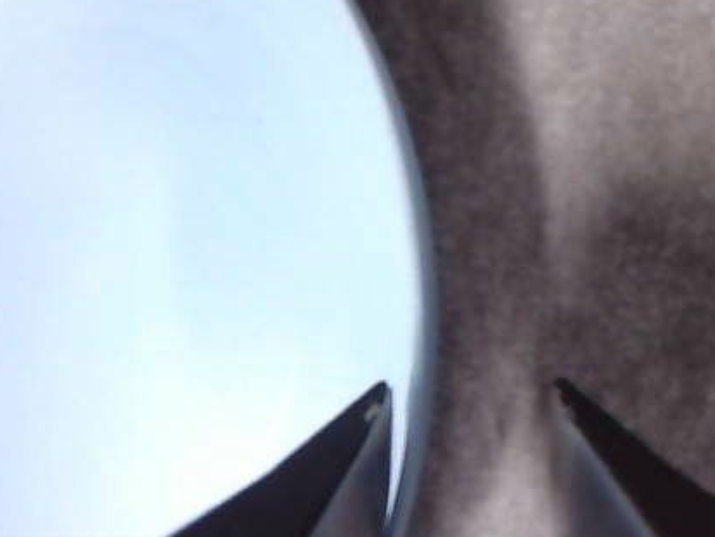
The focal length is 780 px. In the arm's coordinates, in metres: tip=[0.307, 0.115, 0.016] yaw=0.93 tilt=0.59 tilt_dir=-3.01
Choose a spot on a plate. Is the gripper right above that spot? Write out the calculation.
Plate: at (132, 184)
Spot straight below the gripper: (504, 391)
Gap right in the picture ≈ -0.088 m
Gap up in the picture ≈ 0.041 m
Picture right, in the arm's axes = (cos(yaw), sin(yaw)) = (cos(0.93), sin(0.93)) = (0.598, 0.802)
Picture up, in the arm's axes = (-sin(yaw), cos(yaw)) = (-0.802, 0.598)
Move = gap right × picture right + gap up × picture up = -0.088 × (0.598, 0.802) + 0.041 × (-0.802, 0.598) = (-0.086, -0.046) m
Target = tip + move = (0.307, 0.115) + (-0.086, -0.046) = (0.221, 0.069) m
Length of the move = √((-0.086)² + (-0.046)²) = 0.098 m
Lined up (within 0.02 m)? 0.098 ≥ 0.02, so no
